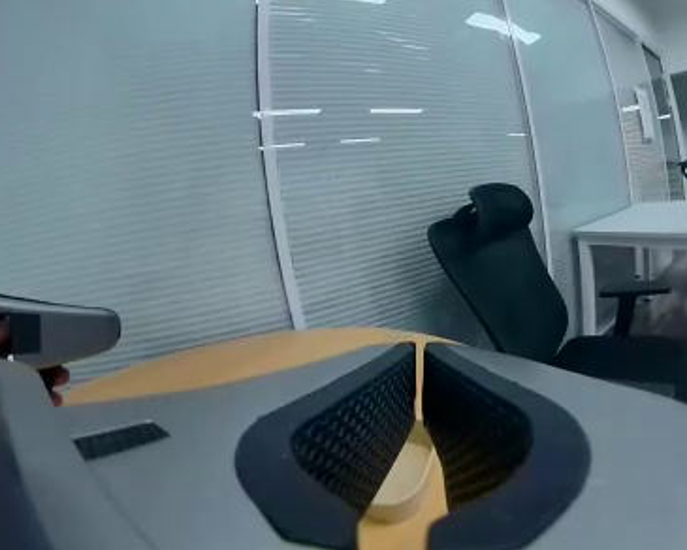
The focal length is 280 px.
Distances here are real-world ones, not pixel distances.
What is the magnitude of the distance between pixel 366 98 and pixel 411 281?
59.6 centimetres

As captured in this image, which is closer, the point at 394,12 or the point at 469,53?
the point at 394,12

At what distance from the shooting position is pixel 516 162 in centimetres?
91.4

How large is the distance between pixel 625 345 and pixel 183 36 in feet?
5.147

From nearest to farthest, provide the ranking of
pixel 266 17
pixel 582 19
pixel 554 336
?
pixel 266 17 → pixel 554 336 → pixel 582 19

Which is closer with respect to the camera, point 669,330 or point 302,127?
point 302,127

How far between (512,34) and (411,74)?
24.41 inches

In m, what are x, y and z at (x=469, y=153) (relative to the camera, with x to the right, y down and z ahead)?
(0.432, -0.419, 0.864)

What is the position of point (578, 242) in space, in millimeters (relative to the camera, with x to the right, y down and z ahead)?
(1062, -99, 1016)

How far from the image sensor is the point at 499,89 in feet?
2.733

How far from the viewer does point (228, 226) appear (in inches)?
30.16

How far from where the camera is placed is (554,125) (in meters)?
0.920

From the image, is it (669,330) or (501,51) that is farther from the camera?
(669,330)

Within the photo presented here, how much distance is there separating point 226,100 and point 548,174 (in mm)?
1245

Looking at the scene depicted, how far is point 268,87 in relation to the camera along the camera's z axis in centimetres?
69.2

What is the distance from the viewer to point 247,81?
0.684 meters

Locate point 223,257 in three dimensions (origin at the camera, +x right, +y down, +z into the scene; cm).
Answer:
(-32.1, -3.8, 77.9)

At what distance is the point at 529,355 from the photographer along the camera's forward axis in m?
0.679

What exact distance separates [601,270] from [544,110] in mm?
958

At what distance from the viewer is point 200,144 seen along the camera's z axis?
2.302 ft

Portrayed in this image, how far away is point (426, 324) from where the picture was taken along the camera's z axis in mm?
956

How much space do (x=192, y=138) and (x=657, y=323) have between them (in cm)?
236.4

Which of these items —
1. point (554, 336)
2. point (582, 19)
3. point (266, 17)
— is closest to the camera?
point (266, 17)
